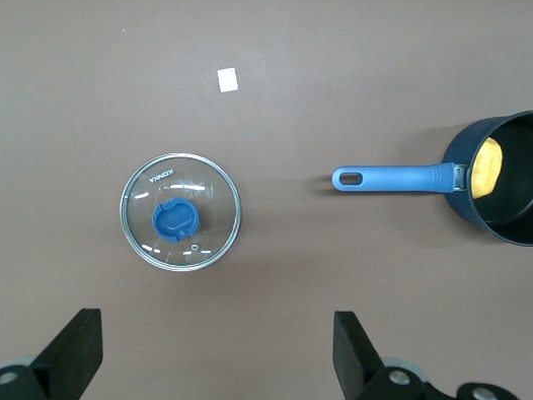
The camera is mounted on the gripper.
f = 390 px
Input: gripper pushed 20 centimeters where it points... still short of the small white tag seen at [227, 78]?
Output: yes
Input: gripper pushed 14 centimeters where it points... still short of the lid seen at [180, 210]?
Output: yes
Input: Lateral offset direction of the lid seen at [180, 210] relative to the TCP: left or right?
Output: left
